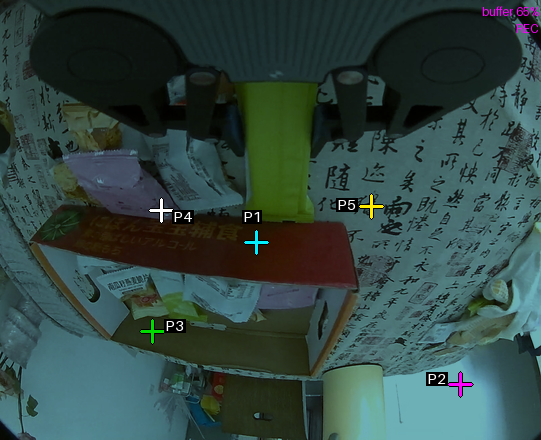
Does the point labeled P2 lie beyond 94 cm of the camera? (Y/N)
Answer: Y.
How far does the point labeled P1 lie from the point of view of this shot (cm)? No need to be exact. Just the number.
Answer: 19
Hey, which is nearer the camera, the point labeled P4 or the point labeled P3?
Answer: point labeled P4
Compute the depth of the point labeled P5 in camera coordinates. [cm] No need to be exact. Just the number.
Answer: 20
